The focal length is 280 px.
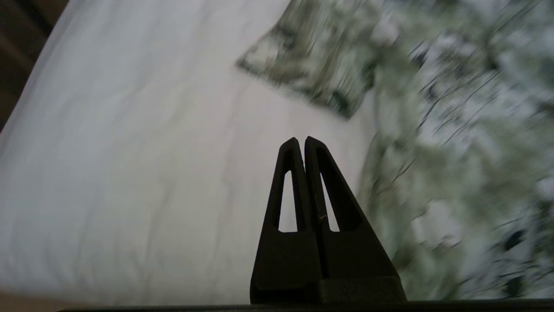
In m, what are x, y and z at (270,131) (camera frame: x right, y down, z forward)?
(-0.006, -0.034, 0.307)

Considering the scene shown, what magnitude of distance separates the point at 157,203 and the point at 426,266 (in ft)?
0.802

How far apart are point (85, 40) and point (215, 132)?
0.253 m

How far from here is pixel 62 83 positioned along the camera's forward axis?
353 mm

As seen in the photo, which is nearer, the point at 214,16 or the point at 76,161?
the point at 76,161

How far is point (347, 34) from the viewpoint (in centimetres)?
32.9

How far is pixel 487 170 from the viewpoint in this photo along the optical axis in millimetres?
263

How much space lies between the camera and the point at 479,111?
317 mm

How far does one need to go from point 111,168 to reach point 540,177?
402 mm

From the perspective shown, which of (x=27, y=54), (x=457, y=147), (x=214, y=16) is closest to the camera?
(x=457, y=147)

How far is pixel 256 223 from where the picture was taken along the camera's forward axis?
0.266 metres

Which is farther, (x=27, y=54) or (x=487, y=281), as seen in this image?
(x=27, y=54)

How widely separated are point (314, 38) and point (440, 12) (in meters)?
0.169

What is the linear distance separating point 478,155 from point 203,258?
28.5 centimetres

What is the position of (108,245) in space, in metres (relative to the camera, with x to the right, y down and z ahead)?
(-0.157, 0.077, 0.267)

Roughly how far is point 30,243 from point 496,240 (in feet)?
1.375

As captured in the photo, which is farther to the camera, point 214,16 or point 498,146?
point 214,16

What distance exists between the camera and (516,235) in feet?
0.761

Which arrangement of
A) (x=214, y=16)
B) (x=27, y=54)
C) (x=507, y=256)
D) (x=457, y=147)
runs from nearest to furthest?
(x=507, y=256) → (x=457, y=147) → (x=214, y=16) → (x=27, y=54)

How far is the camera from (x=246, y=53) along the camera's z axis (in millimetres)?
364

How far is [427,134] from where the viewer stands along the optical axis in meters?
0.304

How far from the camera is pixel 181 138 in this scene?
304 mm

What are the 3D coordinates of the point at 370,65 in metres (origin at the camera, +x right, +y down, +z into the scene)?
(0.111, -0.114, 0.328)
